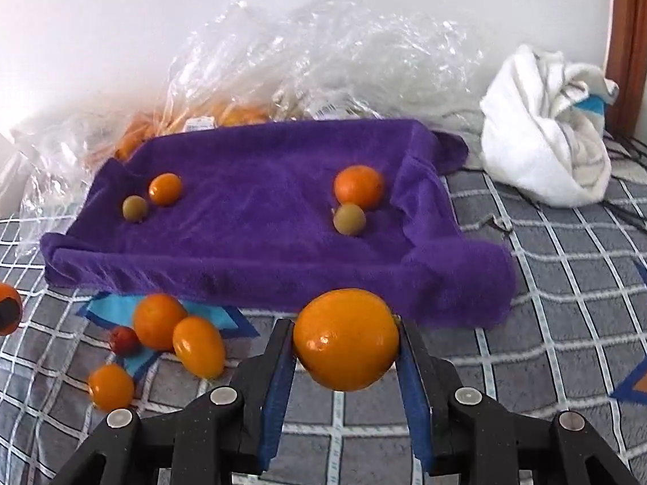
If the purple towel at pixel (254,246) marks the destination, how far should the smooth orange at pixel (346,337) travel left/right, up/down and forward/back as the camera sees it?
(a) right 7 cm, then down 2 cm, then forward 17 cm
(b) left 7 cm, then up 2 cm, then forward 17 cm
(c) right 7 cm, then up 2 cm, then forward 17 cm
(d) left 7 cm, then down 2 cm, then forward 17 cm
b
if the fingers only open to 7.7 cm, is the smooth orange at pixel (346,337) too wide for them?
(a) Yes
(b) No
b
